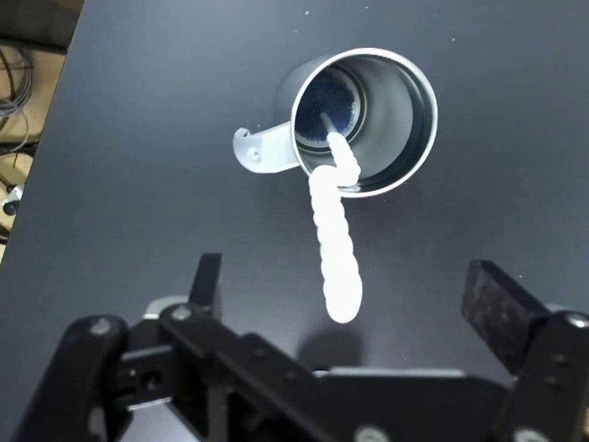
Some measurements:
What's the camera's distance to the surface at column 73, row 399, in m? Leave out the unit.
0.081
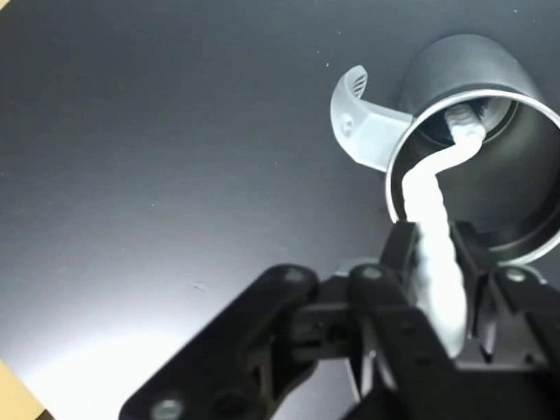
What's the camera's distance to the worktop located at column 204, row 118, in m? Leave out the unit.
0.494
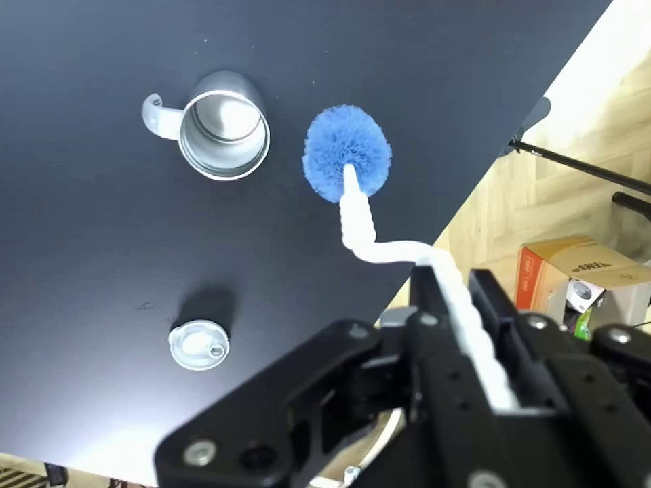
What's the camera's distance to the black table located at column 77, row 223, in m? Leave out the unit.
0.707
